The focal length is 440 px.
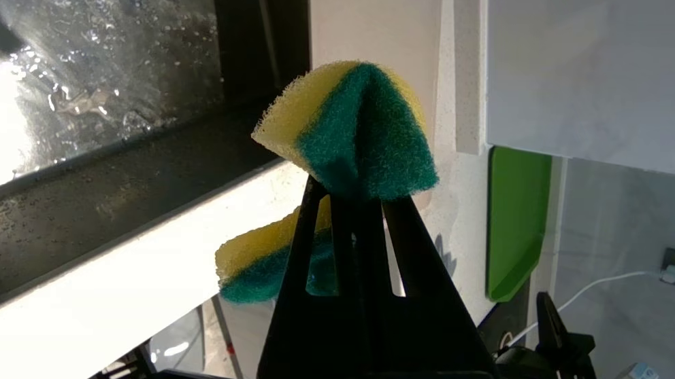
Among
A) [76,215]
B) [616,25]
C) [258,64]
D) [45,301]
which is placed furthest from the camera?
[258,64]

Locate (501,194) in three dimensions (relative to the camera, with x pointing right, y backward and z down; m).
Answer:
(0.320, -0.892, 0.010)

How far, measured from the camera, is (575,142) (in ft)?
2.015

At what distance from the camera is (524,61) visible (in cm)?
61.5

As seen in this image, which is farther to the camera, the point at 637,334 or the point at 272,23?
the point at 637,334

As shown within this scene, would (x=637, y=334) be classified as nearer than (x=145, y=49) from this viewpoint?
No

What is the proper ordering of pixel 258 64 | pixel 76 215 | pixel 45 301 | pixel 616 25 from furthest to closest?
pixel 258 64 > pixel 616 25 > pixel 76 215 > pixel 45 301

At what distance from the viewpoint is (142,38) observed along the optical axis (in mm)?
537

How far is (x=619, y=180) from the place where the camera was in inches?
39.84

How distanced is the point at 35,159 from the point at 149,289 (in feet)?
0.748

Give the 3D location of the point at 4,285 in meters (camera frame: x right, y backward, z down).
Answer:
(-0.256, -0.326, 0.074)

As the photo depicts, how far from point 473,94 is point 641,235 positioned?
2.105 feet

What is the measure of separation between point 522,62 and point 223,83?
16.50 inches

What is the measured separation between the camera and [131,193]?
0.442 m

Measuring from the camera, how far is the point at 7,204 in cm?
44.2

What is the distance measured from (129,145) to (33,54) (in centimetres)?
14.3

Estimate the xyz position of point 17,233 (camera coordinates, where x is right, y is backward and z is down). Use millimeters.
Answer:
(-297, -393, 41)

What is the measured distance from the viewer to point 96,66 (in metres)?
0.505

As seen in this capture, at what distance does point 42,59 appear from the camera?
46.3 centimetres

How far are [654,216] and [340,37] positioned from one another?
2.912ft

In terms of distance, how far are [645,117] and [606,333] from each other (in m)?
0.831

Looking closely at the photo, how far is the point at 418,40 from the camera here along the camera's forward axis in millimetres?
576
